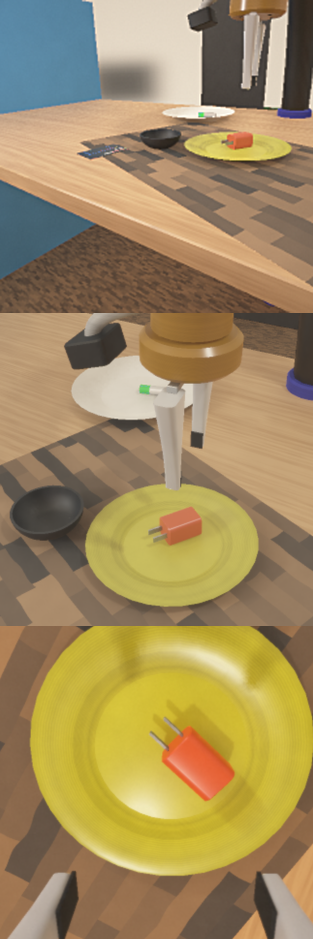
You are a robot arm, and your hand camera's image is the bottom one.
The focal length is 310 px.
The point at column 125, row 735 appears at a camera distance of 8.2 inches.
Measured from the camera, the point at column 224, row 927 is 10.6 inches away.
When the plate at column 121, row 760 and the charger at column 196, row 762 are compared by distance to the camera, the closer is the charger.
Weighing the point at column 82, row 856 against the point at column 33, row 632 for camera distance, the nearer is the point at column 33, row 632.
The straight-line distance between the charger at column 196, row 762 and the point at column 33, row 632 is 5.2 inches.
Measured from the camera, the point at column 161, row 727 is 8.1 inches away.
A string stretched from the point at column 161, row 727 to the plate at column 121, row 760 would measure 1.4 inches.
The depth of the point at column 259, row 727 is 7.8 inches.
